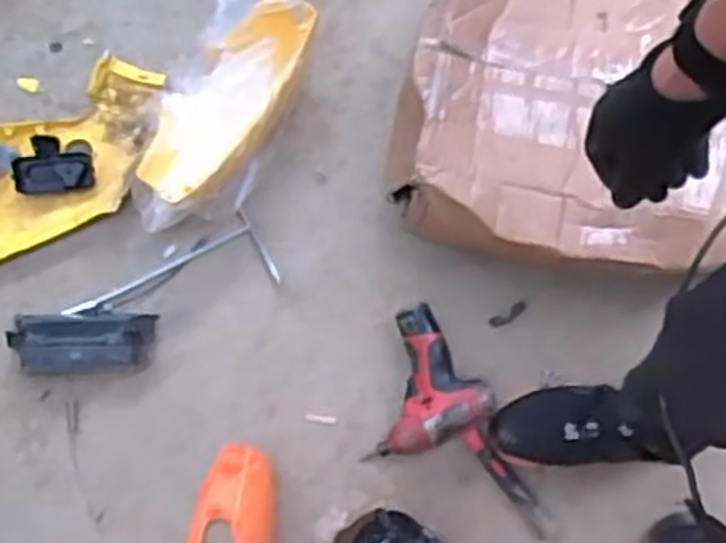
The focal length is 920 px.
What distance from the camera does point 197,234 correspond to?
1.249 m

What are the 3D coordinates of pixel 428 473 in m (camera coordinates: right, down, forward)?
(0.086, 0.265, 1.200)

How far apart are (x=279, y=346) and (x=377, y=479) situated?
0.727 feet

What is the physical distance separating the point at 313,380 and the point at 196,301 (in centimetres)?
19.5

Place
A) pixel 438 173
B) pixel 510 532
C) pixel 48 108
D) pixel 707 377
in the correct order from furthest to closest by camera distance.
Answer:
pixel 48 108 > pixel 510 532 > pixel 438 173 > pixel 707 377

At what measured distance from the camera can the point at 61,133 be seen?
1.292 m

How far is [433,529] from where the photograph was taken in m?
1.187

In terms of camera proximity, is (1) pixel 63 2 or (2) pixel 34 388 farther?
(1) pixel 63 2

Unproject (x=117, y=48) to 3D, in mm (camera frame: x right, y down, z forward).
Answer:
(-359, -326, 1344)

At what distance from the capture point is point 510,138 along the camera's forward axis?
109.7cm

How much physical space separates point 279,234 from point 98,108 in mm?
324

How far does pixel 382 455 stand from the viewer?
120.4 centimetres

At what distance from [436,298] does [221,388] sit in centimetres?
31.6

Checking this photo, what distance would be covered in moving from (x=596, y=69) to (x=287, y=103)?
40.2 centimetres

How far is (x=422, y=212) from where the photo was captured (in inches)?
47.21

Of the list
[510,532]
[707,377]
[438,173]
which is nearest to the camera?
[707,377]

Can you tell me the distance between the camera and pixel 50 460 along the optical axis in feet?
3.960

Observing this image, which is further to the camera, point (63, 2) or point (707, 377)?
point (63, 2)

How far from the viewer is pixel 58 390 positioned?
123.2cm

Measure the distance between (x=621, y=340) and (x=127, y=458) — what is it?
0.682 metres

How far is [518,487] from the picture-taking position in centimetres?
119.6

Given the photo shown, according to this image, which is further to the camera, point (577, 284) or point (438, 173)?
point (577, 284)

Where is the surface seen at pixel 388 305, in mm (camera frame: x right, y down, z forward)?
(35, 46, 1252)
